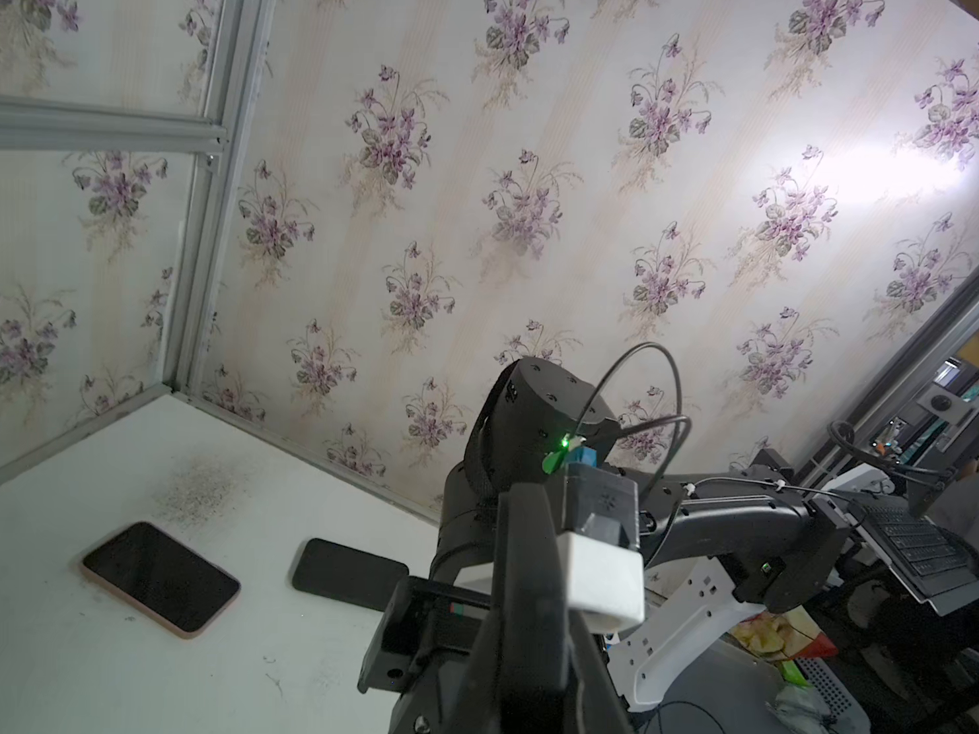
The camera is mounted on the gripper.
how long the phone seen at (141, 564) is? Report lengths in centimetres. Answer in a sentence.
Along its longest axis, the phone seen at (141, 564) measures 15.0 cm.
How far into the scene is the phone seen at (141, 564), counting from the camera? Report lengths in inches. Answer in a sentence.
The range from the camera to the phone seen at (141, 564) is 20.0 in.
